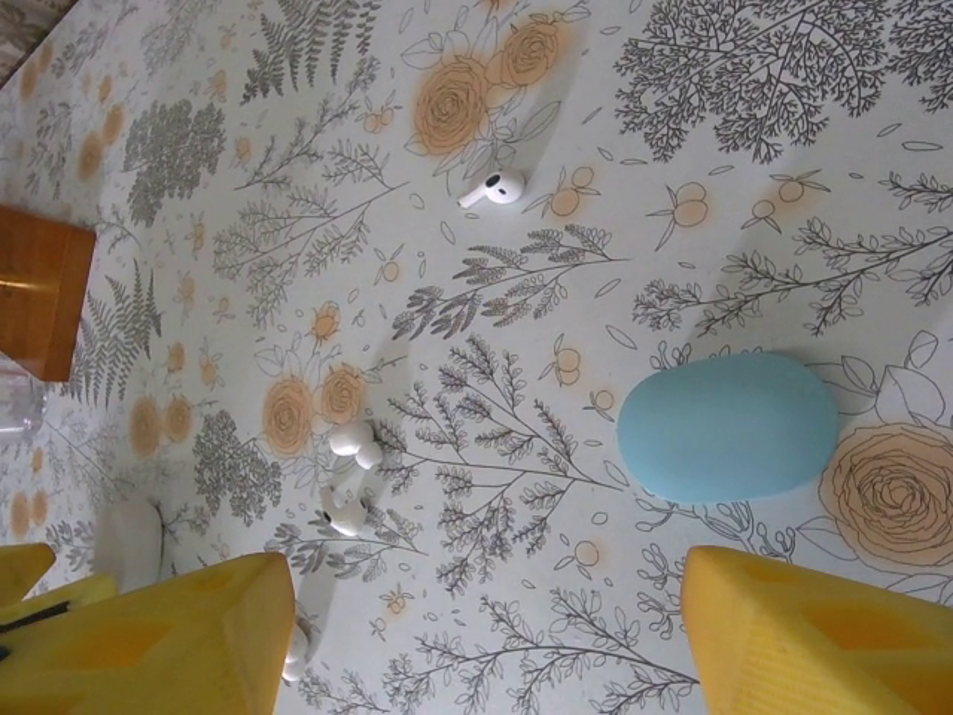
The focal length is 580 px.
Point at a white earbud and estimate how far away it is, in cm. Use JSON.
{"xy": [349, 517], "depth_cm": 25.9}
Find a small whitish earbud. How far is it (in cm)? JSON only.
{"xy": [501, 186], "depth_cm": 22.3}
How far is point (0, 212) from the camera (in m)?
0.516
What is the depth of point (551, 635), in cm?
21.2
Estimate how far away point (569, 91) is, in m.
0.224
